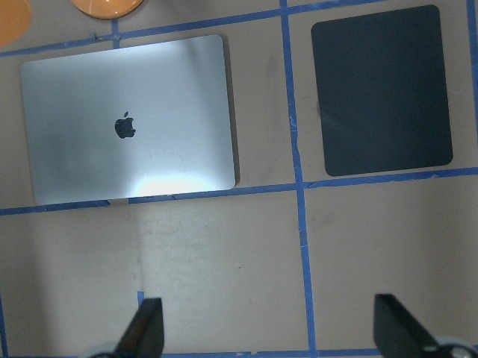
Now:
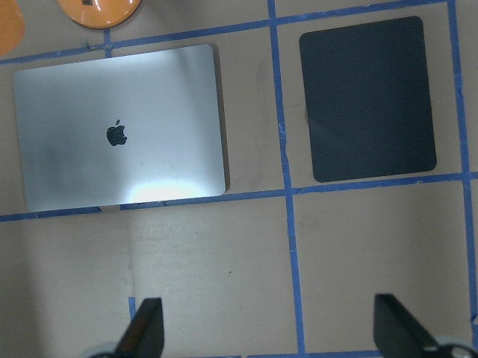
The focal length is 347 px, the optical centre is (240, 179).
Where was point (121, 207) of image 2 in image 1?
[129, 201]
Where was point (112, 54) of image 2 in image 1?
[120, 45]
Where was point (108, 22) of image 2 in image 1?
[116, 12]
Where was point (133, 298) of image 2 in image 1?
[142, 293]
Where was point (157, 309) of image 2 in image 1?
on the gripper
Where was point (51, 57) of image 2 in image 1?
[59, 49]
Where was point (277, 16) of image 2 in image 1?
[288, 5]
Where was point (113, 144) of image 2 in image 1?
[121, 136]
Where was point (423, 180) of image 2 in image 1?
[439, 174]
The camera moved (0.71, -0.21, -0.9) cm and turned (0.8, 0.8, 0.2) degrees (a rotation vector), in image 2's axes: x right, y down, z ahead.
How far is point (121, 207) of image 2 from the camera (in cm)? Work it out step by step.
Same point in image 1: (129, 201)
Lens distortion: small
With the camera's turn undone = (129, 201) rotated by (-0.8, -0.8, -0.2) degrees = (124, 206)
Parallax in x = 124 − 121 = 3 px, too small to triangulate
Depth ≈ 52.1 cm
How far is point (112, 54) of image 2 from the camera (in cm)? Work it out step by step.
Same point in image 1: (120, 45)
Lens distortion: small
With the camera's turn undone = (120, 45) rotated by (-0.8, -0.8, -0.2) degrees = (115, 50)
Parallax in y = 50 − 54 = -4 px, too small to triangulate
Depth ≈ 51.2 cm
